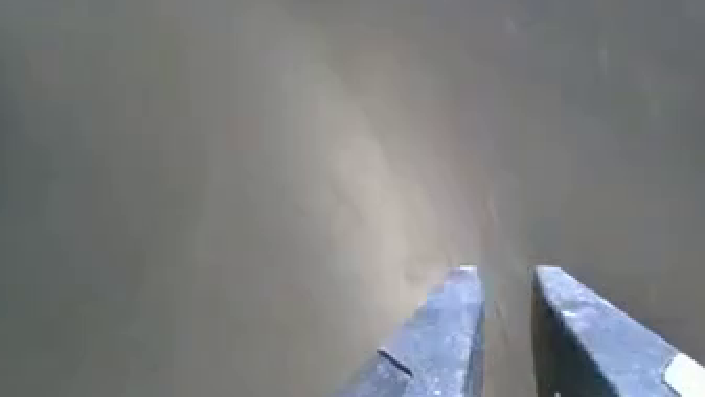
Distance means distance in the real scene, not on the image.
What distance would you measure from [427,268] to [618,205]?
0.227ft

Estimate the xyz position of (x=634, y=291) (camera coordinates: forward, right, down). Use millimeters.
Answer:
(216, 94, 31)

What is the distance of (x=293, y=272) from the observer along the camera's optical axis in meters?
0.25

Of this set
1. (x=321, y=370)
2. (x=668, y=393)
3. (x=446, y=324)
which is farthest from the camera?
(x=321, y=370)

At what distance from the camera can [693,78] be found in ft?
0.72

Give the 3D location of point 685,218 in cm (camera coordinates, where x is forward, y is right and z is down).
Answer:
(21.4, 11.2, 0.7)

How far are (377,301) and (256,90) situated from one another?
3.64 inches

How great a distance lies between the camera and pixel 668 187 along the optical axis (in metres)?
0.22

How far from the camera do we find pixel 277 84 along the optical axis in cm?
26.3

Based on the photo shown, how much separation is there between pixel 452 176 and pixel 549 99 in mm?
44

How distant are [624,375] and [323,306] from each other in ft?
0.60

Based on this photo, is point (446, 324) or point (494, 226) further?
point (494, 226)

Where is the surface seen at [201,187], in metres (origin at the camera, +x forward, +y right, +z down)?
(0.265, -0.055, -0.004)

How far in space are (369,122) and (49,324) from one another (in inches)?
5.59

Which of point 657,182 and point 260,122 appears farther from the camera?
point 260,122

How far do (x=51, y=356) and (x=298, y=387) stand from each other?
3.79 inches

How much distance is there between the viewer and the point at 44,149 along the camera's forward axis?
11.24 inches

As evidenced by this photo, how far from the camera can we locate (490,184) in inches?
9.23

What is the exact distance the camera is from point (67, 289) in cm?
27.3

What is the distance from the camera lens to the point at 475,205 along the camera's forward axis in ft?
0.77

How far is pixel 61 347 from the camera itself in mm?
270

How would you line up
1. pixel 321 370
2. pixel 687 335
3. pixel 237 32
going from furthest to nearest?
pixel 237 32
pixel 321 370
pixel 687 335

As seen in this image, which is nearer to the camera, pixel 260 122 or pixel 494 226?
pixel 494 226
